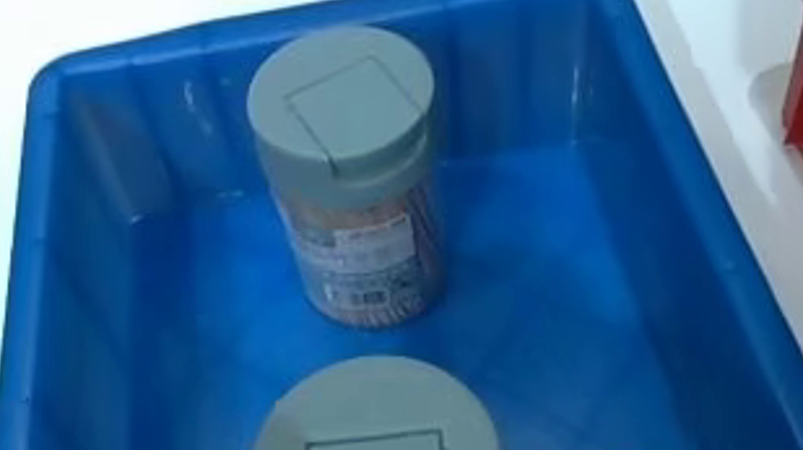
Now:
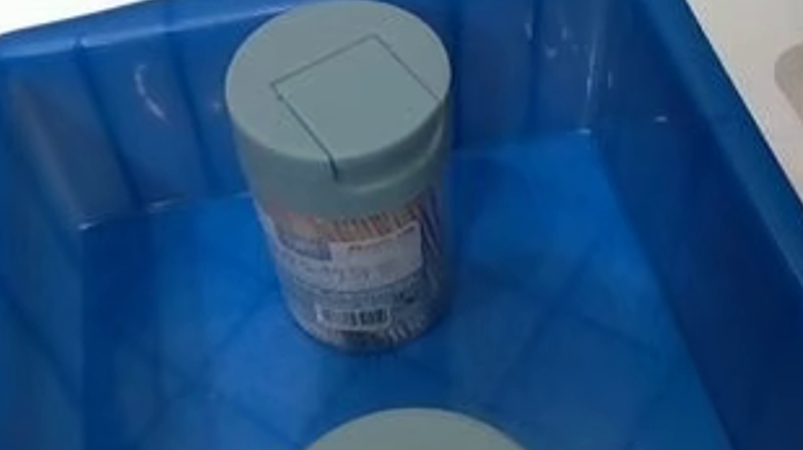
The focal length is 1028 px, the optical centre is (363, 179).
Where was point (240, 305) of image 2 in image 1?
[264, 288]
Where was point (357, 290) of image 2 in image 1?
[358, 273]
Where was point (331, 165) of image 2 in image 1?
[330, 163]
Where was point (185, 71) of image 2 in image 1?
[218, 86]
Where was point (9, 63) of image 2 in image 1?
[71, 78]
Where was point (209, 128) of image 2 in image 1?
[238, 135]
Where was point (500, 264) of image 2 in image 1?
[490, 256]
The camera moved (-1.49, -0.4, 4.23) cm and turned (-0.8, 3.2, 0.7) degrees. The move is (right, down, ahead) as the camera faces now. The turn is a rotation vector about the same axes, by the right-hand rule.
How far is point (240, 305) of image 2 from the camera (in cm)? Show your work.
In image 1: (264, 288)
Lens distortion: small
Corrected for the turn = (264, 288) rotated by (0.8, -3.2, -0.7) degrees = (207, 276)
Disparity in x = 207 - 240 = -33 px
Pixels from centre = 207 - 363 = -156 px
Depth = (focal length * move right - pixels from centre * move ahead) / disparity = (1028 * (-1.49) - (-156) * 4.23) / (-33) = (-1531.72 - (-659.88)) / (-33) = -871.84 / (-33) = 26.4 cm
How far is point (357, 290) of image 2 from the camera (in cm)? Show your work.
In image 1: (358, 273)
Lens distortion: small
Corrected for the turn = (358, 273) rotated by (0.8, -3.2, -0.7) degrees = (302, 259)
Disparity in x = 302 - 357 = -55 px
Pixels from centre = 302 - 363 = -61 px
Depth = (focal length * move right - pixels from centre * move ahead) / disparity = (1028 * (-1.49) - (-61) * 4.23) / (-55) = (-1531.72 - (-258.03)) / (-55) = -1273.69 / (-55) = 23.2 cm
